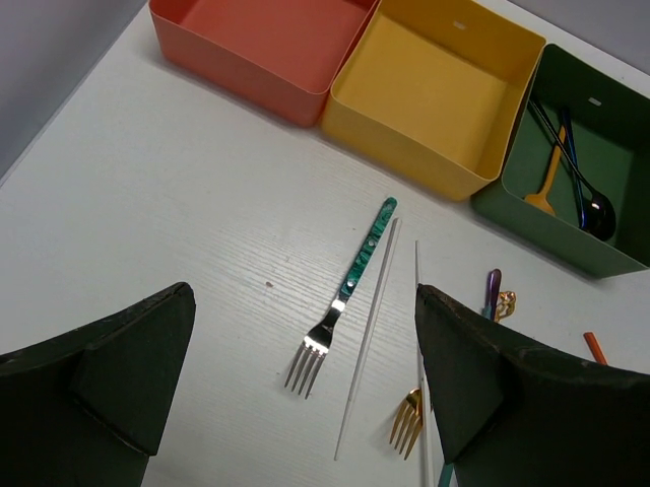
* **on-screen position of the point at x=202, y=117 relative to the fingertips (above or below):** above
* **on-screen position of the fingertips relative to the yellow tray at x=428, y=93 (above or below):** below
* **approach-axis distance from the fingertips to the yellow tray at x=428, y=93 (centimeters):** 35.2
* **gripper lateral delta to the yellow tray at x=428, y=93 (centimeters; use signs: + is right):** +13.2
